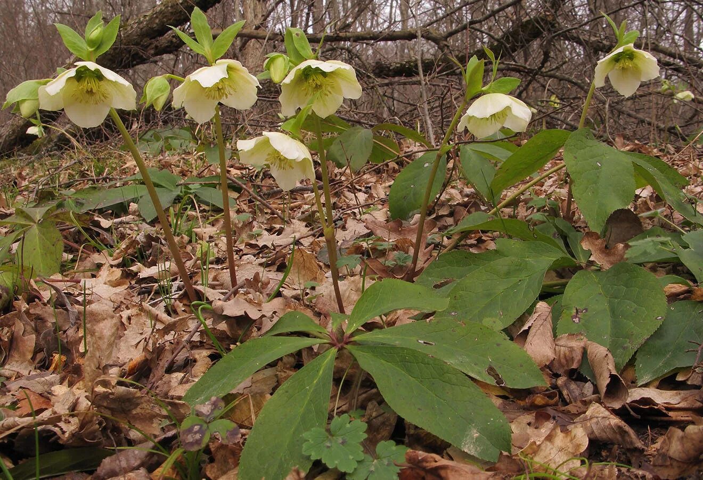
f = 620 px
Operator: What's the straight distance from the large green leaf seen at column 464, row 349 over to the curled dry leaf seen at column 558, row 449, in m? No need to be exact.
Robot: 0.07
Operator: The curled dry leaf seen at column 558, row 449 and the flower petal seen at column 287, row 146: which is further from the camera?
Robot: flower petal
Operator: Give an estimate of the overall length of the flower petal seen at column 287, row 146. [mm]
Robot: 32
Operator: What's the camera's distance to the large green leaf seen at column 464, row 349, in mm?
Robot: 328
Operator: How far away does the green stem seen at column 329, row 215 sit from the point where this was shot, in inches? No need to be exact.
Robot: 16
